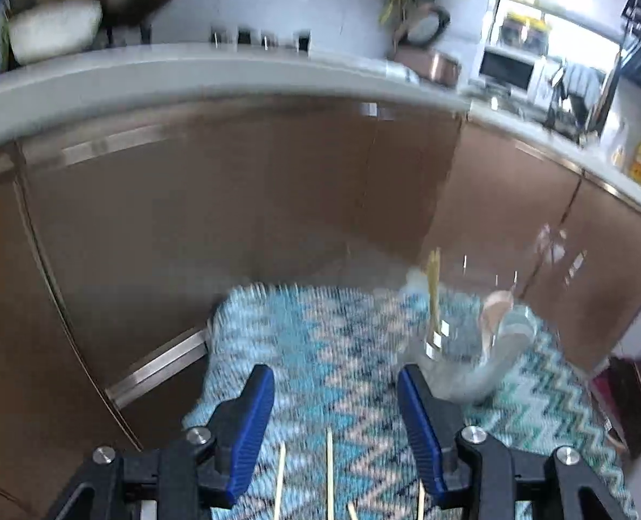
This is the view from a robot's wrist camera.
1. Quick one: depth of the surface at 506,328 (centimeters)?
Approximately 33.2 cm.
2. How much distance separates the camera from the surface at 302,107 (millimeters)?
416 mm from the camera.
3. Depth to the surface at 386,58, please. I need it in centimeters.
The surface at 386,58 sits about 139.4 cm away.
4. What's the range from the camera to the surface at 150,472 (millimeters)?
It's about 65 mm away.
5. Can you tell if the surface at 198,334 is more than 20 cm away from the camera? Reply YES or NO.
YES.
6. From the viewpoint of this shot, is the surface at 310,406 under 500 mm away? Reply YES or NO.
YES.
